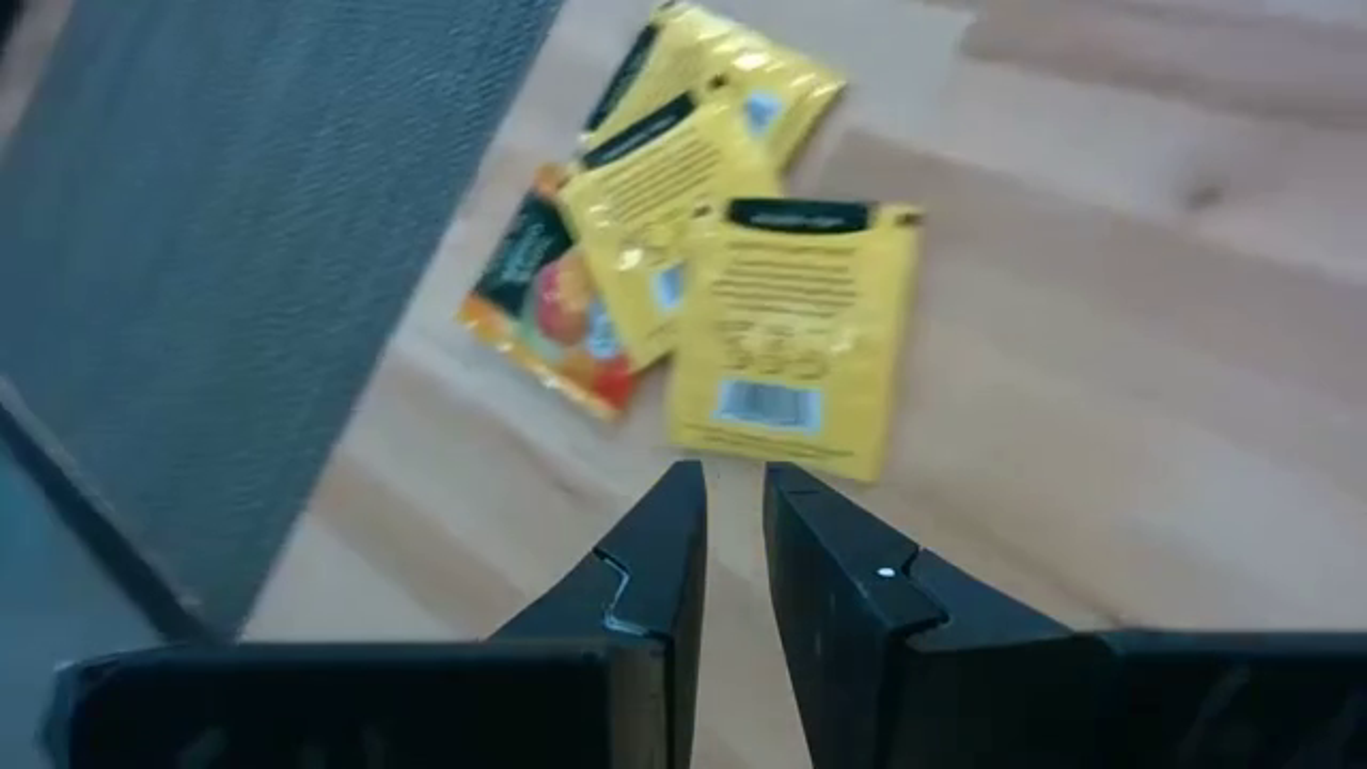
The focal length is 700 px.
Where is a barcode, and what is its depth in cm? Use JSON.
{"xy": [780, 406], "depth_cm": 19.9}
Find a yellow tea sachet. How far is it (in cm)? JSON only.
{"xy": [695, 43], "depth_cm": 23.3}
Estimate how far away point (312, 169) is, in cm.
30.7
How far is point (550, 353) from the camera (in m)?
0.239
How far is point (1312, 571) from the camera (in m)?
0.154
